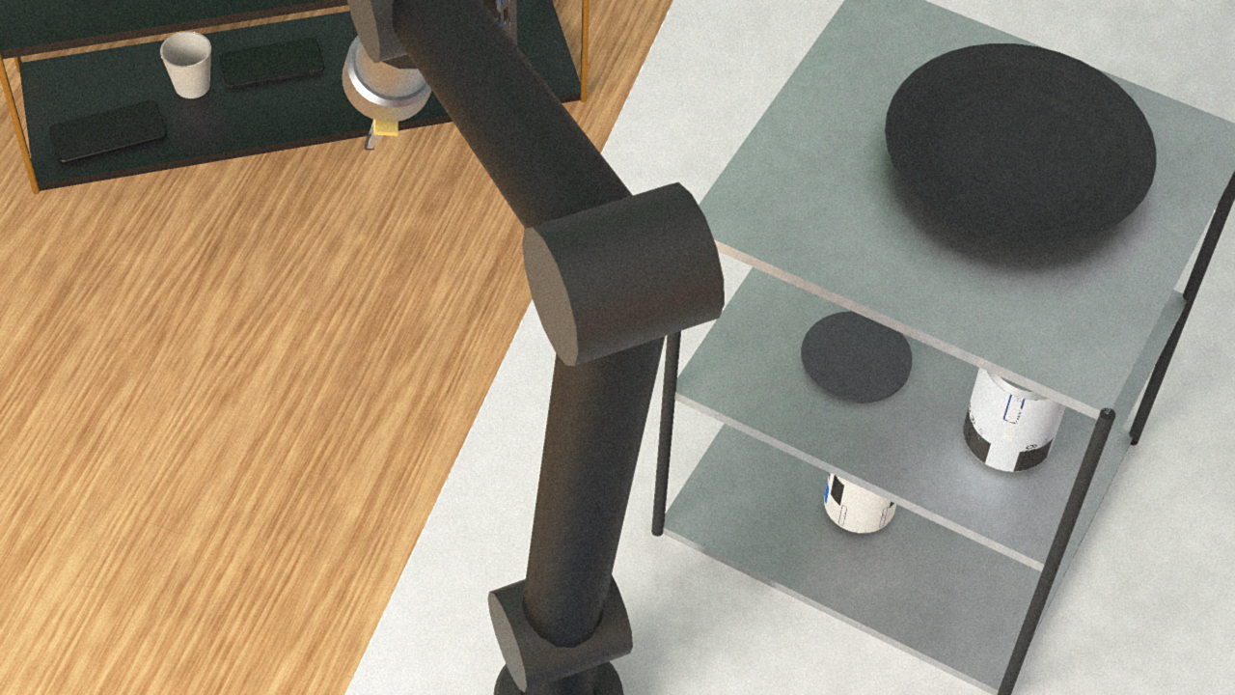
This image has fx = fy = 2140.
i need the depth for point (695, 337)
2.11 metres
How far is the coaster at (856, 358) away from point (1010, 626)?
0.30 metres
What distance is the plate at (1021, 144) from the camera at?
1.68 metres
What's the camera's distance to the coaster at (856, 358)?
1.81 metres
Which would the camera see as farther away: point (471, 465) or point (461, 109)?
Point (471, 465)
what depth is point (426, 42) at
1.48 metres
How far off is point (698, 115) from whoever took this picture?
2.29 metres
